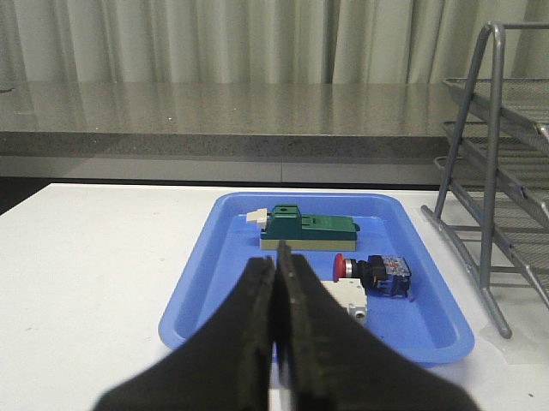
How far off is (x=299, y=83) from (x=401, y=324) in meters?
0.92

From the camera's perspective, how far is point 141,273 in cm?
48.5

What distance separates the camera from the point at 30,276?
48.2cm

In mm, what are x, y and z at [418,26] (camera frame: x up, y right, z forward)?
(423, 376, 1115)

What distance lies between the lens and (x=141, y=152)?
2.378ft

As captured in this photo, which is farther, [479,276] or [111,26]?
[111,26]

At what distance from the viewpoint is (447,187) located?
21.79 inches

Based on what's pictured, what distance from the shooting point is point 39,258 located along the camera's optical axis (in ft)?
1.70

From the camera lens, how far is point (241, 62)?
1197 millimetres

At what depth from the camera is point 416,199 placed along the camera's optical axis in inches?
26.76

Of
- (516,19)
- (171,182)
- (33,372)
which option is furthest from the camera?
(516,19)

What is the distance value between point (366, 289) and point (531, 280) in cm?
15.0

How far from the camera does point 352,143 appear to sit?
0.69 metres

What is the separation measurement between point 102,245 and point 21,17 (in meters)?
0.92

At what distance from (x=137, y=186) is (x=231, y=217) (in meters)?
0.23

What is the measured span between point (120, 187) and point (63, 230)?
6.43 inches

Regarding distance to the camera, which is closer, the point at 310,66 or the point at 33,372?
the point at 33,372

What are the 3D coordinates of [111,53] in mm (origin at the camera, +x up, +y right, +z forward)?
(388, -475, 1233)

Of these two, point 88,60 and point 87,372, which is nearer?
point 87,372

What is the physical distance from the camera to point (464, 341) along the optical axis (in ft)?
1.11

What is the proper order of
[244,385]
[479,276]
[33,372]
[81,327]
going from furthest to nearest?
[479,276], [81,327], [33,372], [244,385]

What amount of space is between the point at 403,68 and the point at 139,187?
789 mm

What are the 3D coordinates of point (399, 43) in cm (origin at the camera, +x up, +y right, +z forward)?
(37.9, 32.8, 111.7)
